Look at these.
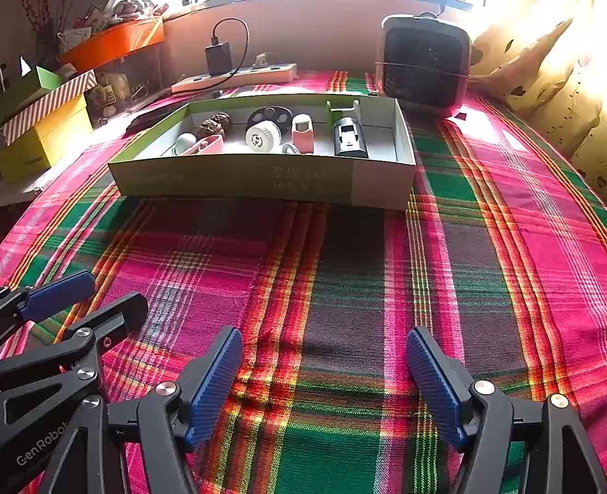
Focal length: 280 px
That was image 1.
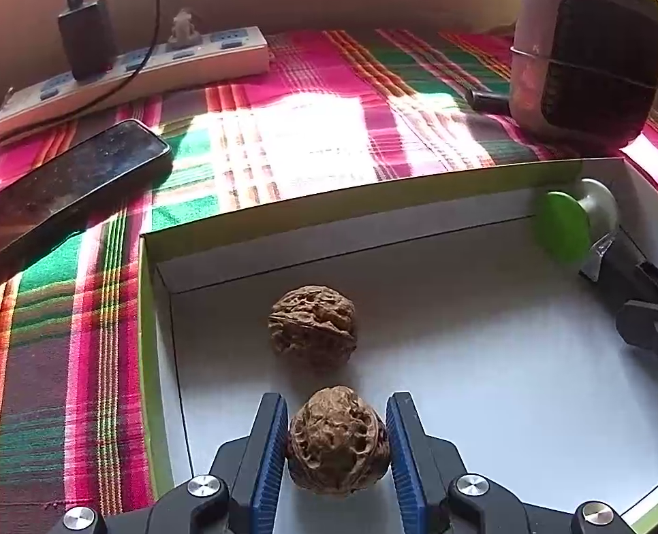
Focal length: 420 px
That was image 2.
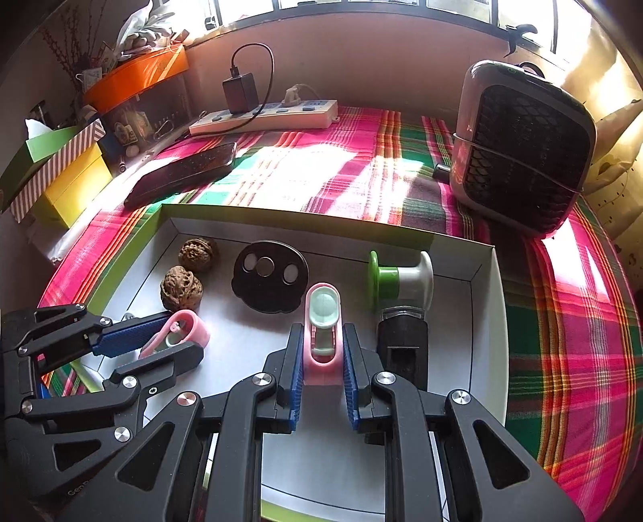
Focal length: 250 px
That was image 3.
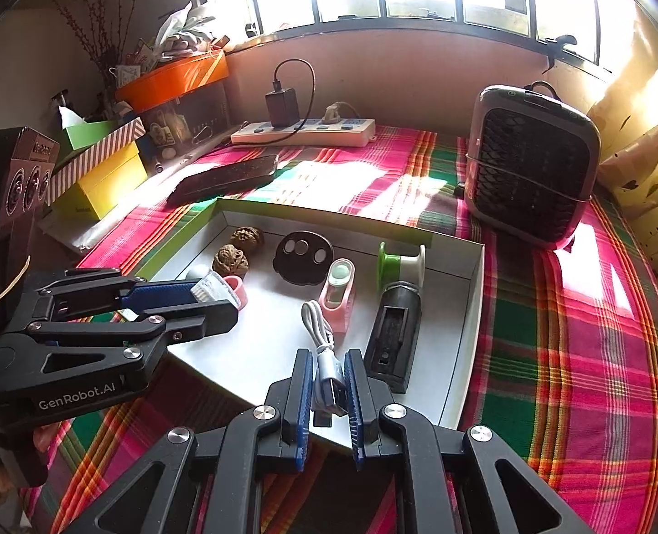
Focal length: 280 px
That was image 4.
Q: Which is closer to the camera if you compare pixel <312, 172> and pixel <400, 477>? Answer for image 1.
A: Pixel <400, 477>.
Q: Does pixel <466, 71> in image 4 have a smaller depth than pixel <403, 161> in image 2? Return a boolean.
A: False
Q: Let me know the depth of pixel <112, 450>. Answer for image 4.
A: 0.121 m.
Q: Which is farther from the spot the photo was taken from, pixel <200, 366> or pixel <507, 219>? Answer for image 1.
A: Pixel <507, 219>.
